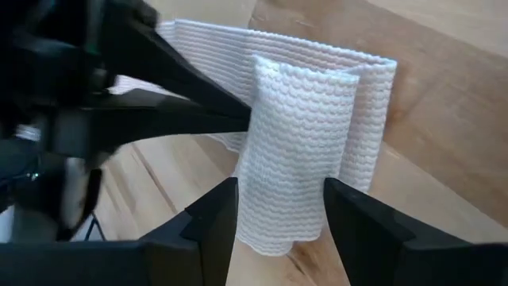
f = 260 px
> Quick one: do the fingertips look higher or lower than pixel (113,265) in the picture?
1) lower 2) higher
2) higher
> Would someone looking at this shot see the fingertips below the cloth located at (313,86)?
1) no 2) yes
2) yes
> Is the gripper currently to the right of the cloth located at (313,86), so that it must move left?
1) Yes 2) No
2) No
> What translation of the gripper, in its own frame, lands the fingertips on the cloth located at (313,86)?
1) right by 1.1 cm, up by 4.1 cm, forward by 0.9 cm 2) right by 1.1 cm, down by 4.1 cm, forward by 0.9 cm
1) right by 1.1 cm, up by 4.1 cm, forward by 0.9 cm
